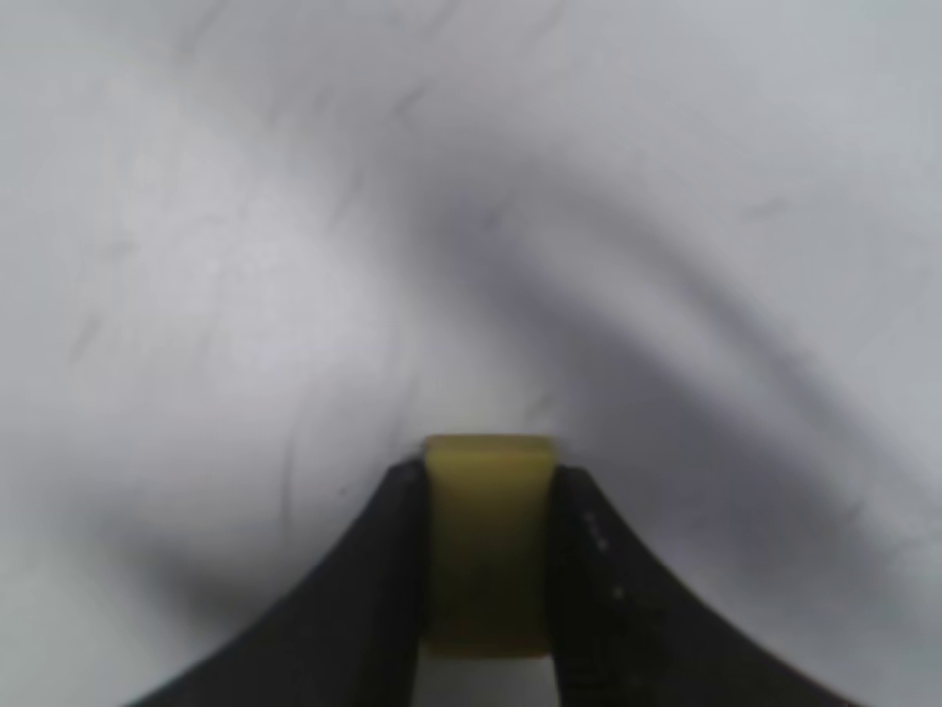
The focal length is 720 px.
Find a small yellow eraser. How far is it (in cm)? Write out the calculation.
Pixel: (487, 554)
Opposite edges: (490, 435), (490, 657)
Span in the image = 657 − 435 = 222 px
Physical span ≈ 3.5 cm
Depth = focal length × physical span ÷ span in the image = 720 × 3.5 ÷ 222 = 11.4 cm
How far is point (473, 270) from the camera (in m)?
0.119
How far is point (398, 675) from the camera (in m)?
0.086
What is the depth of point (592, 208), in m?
0.119
